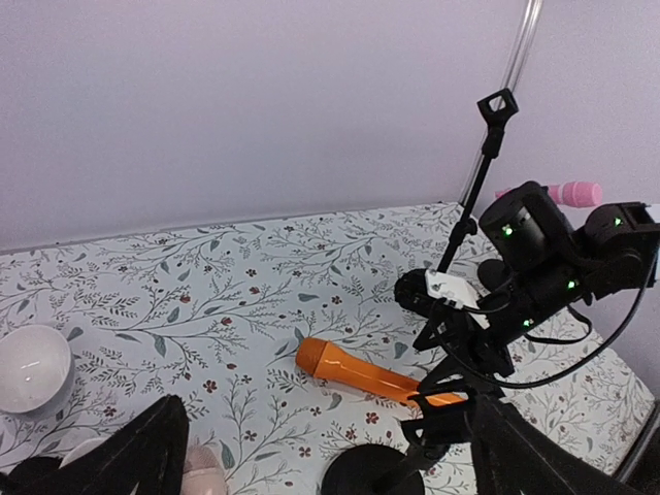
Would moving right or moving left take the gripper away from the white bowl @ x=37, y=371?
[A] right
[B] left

A

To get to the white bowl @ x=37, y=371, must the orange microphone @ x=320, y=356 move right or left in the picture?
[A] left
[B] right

A

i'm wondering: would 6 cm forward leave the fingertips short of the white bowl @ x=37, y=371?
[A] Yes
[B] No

A

